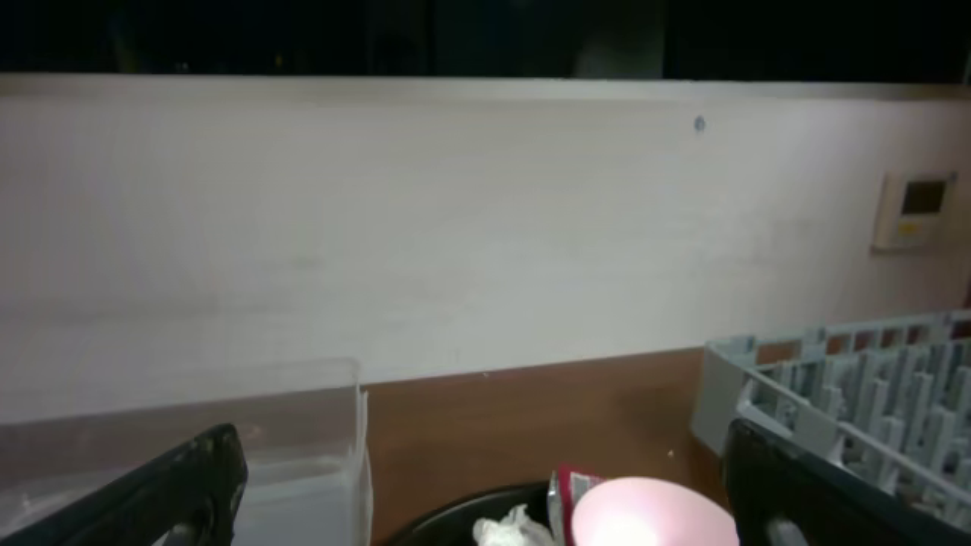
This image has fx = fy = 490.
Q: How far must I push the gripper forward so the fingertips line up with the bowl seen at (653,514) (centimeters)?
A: around 18.8cm
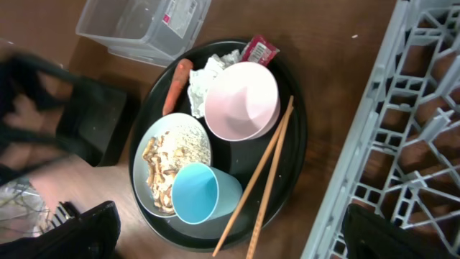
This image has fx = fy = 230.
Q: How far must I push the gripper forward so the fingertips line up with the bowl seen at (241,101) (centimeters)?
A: around 30.1cm
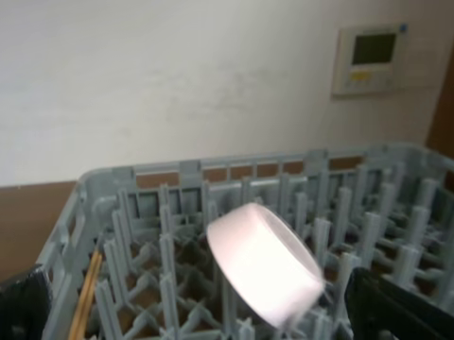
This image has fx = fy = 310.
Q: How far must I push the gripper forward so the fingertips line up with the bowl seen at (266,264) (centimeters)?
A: around 11.6cm
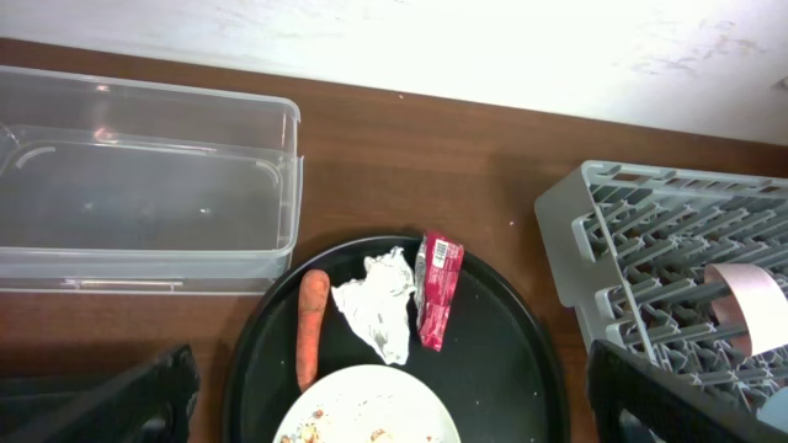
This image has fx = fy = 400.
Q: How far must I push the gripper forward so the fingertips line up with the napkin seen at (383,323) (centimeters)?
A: around 27.2cm
